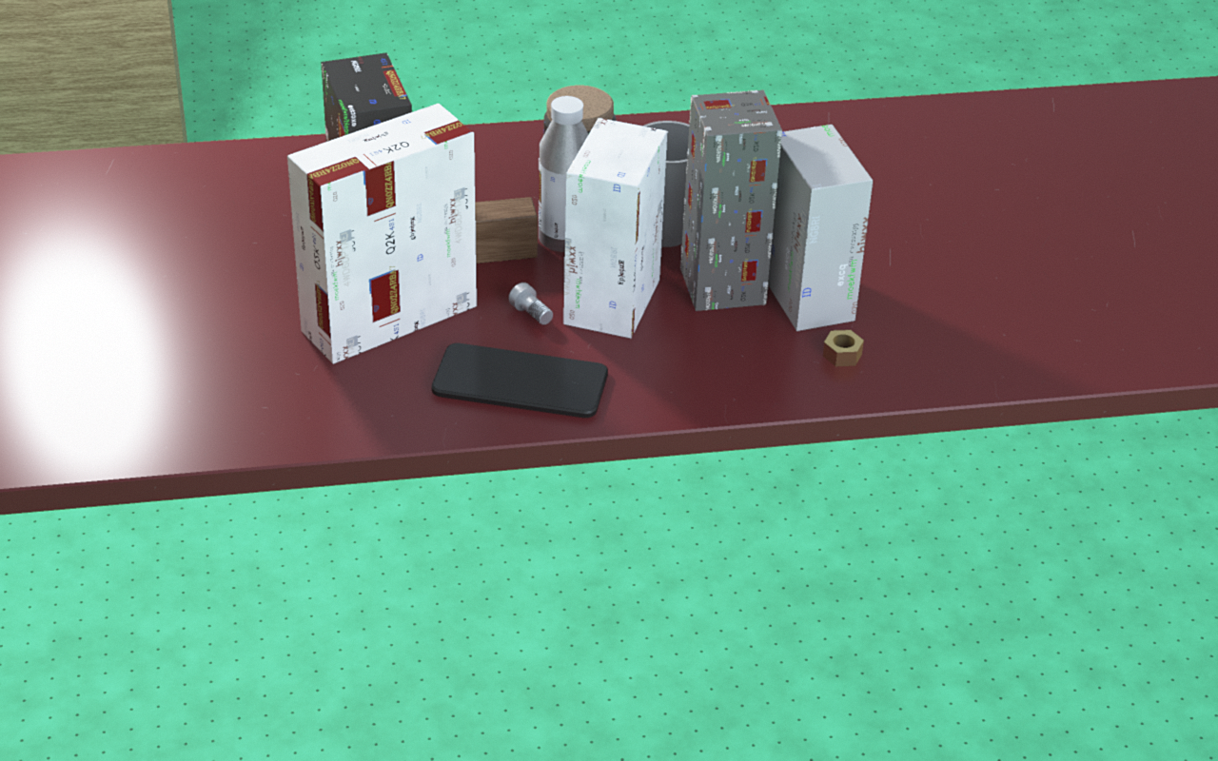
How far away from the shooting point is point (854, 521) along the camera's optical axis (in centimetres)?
305.5

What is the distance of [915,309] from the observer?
2.053 metres

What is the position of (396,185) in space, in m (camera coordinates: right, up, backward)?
(-0.187, 0.171, -1.892)

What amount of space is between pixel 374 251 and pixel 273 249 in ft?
0.707

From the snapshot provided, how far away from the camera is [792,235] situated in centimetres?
198.8

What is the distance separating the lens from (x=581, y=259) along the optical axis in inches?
77.38

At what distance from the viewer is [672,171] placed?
6.733 ft

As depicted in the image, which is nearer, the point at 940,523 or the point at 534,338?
the point at 534,338

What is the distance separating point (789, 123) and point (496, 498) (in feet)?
3.138

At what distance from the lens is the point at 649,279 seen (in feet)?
6.661

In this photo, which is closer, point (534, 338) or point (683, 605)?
point (534, 338)

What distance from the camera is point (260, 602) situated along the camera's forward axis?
2.898 meters

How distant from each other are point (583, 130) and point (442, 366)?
0.900ft

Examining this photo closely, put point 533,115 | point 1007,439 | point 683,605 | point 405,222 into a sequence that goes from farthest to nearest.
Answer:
point 533,115 → point 1007,439 → point 683,605 → point 405,222

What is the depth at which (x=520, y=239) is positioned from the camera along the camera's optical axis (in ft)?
6.828

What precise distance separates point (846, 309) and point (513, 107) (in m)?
1.942

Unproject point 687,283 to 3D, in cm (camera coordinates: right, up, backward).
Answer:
(7.5, 9.3, -206.6)
